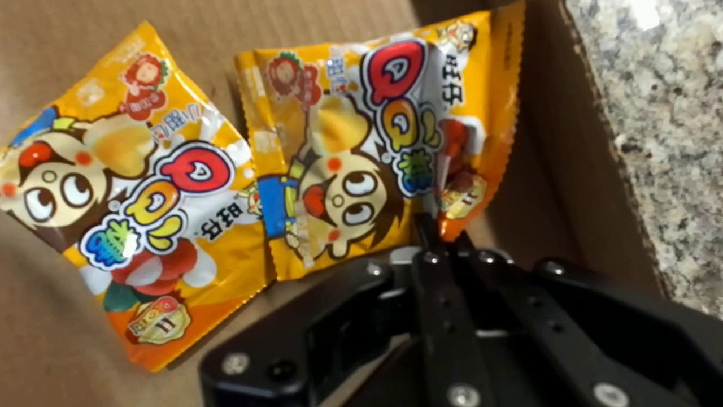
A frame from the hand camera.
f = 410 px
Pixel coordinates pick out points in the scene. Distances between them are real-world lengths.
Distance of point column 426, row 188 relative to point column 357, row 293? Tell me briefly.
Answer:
Roughly 6.8 cm.
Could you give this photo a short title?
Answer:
Robot gripper reaching for candy packets
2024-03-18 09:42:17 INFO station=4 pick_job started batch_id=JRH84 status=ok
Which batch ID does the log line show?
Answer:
The batch ID in the log line is JRH84.
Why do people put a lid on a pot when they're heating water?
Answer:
To make it boil faster
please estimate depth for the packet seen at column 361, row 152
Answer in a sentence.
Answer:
That's 16.7 cm.
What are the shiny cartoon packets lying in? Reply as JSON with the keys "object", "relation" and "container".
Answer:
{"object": "orange cartoon packets", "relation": "in", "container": "cardboard box"}
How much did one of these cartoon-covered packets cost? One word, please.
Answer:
Unknown
